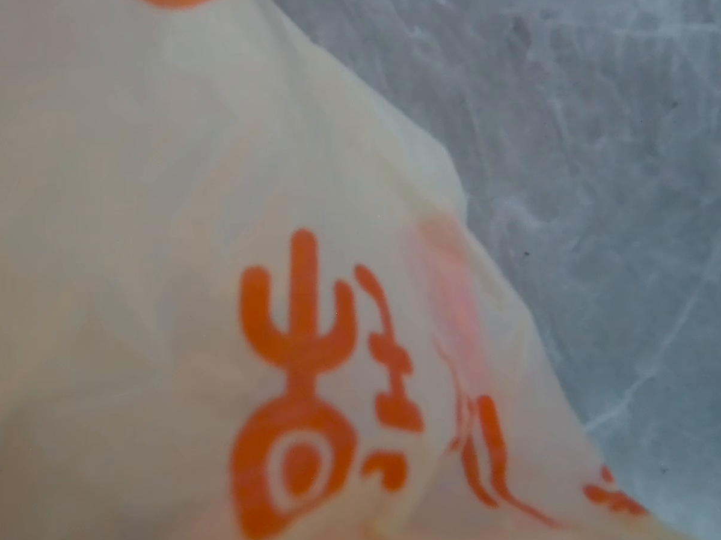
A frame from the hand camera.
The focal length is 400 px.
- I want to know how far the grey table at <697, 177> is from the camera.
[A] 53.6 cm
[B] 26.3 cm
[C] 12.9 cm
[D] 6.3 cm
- C
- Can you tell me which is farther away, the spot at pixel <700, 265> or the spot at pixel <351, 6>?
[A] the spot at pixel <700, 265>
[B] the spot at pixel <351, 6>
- A
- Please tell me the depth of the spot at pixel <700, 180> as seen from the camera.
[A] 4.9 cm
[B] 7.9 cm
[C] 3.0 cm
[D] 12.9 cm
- D
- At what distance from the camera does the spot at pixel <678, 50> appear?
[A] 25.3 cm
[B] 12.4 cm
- B
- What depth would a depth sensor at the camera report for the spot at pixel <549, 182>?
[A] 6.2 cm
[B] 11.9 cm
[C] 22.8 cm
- B
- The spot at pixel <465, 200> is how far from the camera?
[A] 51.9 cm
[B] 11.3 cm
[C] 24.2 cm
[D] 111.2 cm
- B
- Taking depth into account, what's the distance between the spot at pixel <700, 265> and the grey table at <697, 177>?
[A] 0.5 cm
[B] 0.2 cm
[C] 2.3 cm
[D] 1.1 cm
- C
